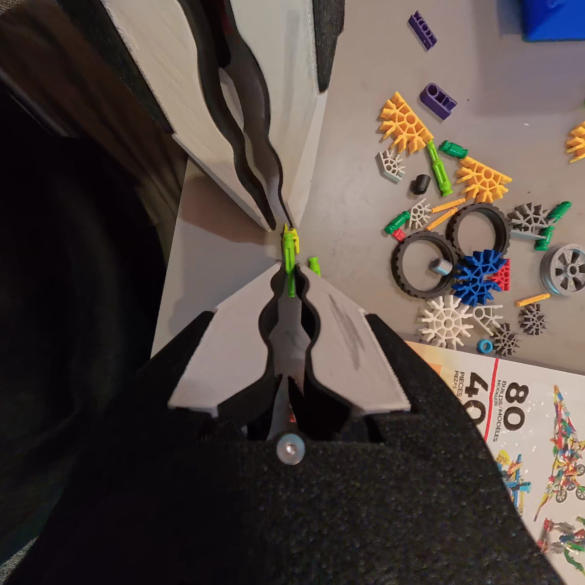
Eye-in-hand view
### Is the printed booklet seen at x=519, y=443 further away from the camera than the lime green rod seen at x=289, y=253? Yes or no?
Yes.

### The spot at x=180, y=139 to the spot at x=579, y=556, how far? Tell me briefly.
Estimated: 14.8 inches.

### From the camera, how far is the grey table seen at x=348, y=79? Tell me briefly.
Roughly 6.2 inches from the viewpoint.

